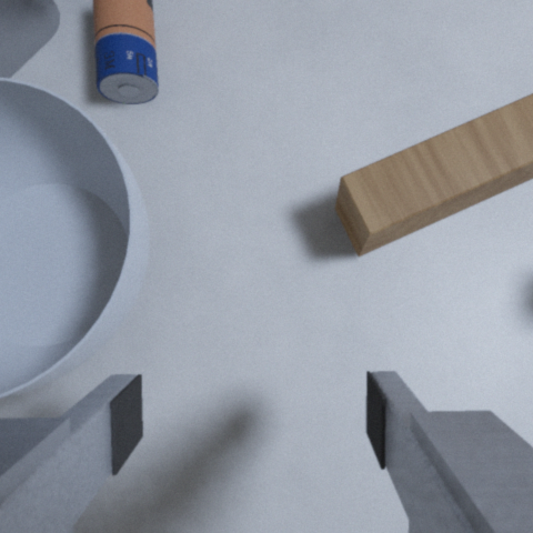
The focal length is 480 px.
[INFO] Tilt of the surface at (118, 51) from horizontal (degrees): 4
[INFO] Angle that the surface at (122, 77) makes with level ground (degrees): 87
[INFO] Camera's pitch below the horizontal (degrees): 78
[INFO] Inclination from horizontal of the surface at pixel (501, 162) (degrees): 0
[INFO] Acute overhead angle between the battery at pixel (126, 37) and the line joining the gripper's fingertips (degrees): 84
